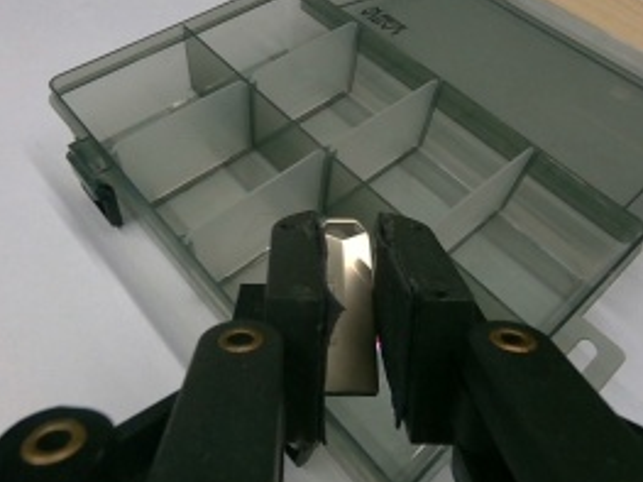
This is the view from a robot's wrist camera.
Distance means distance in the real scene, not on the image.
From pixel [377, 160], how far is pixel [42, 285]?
Looks like 5.8 inches.
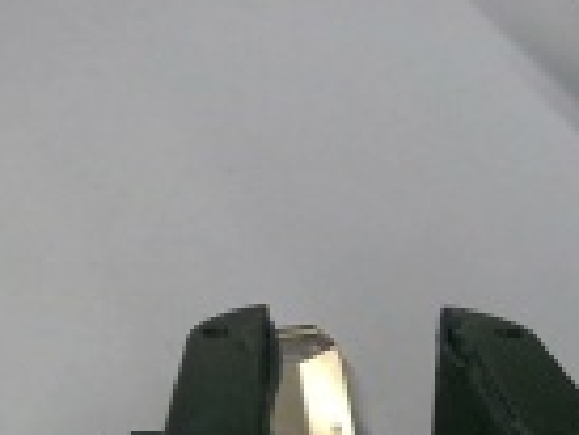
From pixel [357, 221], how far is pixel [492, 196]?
Looks like 0.9 inches.
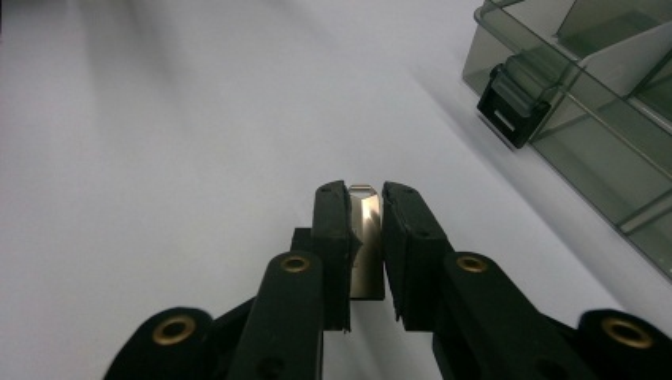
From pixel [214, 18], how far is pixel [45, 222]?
Looks like 5.6 inches.
